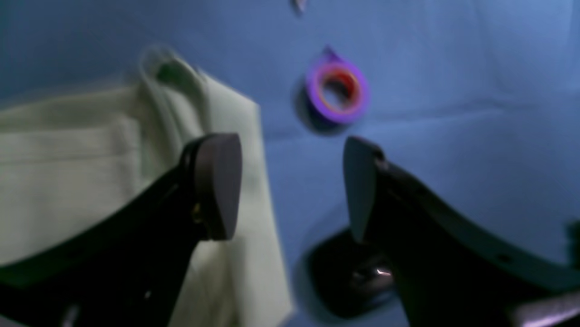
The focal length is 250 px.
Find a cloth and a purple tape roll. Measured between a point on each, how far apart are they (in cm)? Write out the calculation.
Cloth: pixel (105, 136), depth ~ 17.7 cm
Purple tape roll: pixel (335, 71), depth ~ 20.5 cm
Difference across the image ~ 17.9 cm
Depth difference = 20.5 - 17.7 = 2.8 cm
Distance = sqrt(difference across the image**2 + depth difference**2) = sqrt(17.9**2 + 2.8**2) = 18.1 cm
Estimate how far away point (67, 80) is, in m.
0.174
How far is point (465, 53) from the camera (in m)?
0.242
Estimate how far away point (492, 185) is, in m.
0.236
